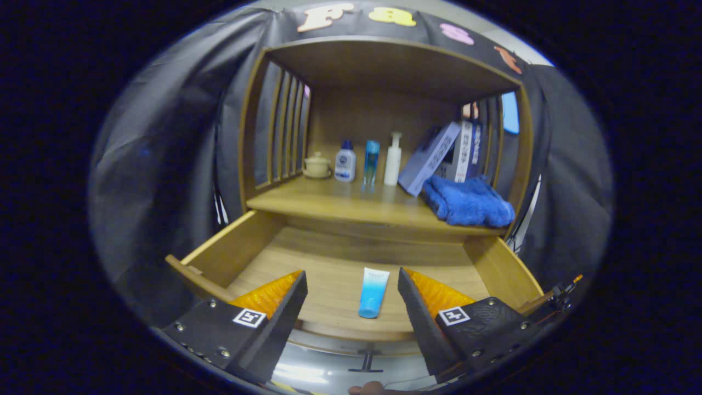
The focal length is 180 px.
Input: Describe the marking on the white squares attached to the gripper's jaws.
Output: Each white square carries a black square marker with a white pattern inside it.
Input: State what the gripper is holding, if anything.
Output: The gripper is holding nothing, as its jaws are open and apart.
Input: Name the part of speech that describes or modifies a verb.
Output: An adverb is the part of speech that modifies a verb.
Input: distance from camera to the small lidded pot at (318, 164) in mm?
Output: 585
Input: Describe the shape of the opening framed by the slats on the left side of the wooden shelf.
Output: The openings between the slats are tall and narrow.
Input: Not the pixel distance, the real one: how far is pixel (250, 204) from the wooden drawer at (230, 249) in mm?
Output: 121
